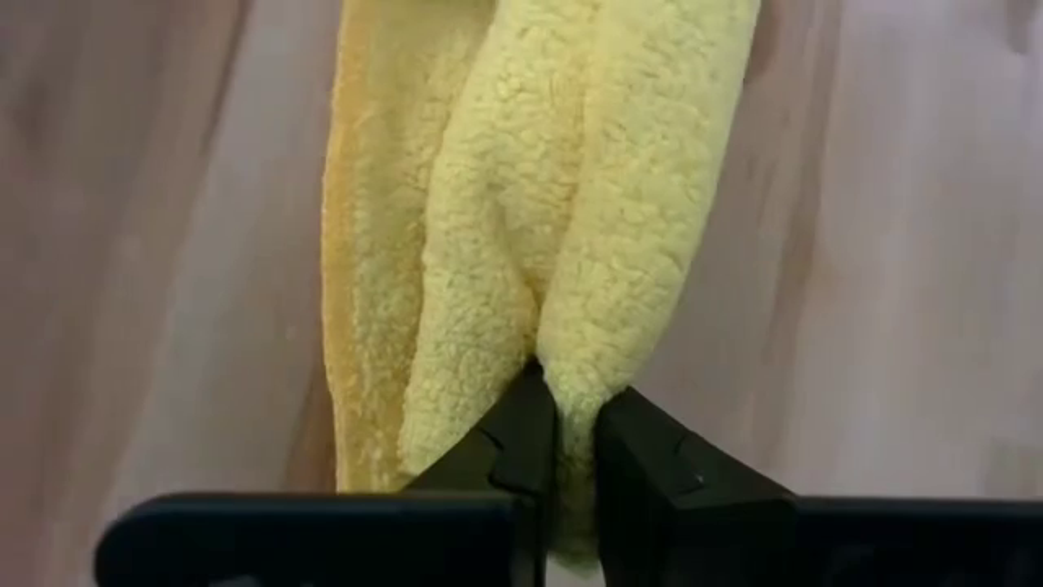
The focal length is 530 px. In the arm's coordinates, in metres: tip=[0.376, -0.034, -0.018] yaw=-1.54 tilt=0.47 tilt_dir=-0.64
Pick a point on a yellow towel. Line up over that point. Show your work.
Yellow towel: pixel (533, 111)
Going straight down, the gripper lands at: (574, 390)
Offset right in the image ≈ -0.011 m
Offset up in the image ≈ 0.053 m
Image right, in the arm's axes = (cos(yaw), sin(yaw)) = (cos(-1.54), sin(-1.54)) = (0.031, -1.000)
Image up, in the arm's axes = (-sin(yaw), cos(yaw)) = (1.000, 0.031)
Move = offset right × image right + offset up × image up = -0.011 × (0.031, -1.000) + 0.053 × (1.000, 0.031) = (0.053, 0.013) m
Target = tip + move = (0.376, -0.034) + (0.053, 0.013) = (0.429, -0.021) m
Length of the move = √(0.053² + 0.013²) = 0.055 m
Lined up to begin with (within 0.02 m)? 0.055 ≥ 0.02, so no
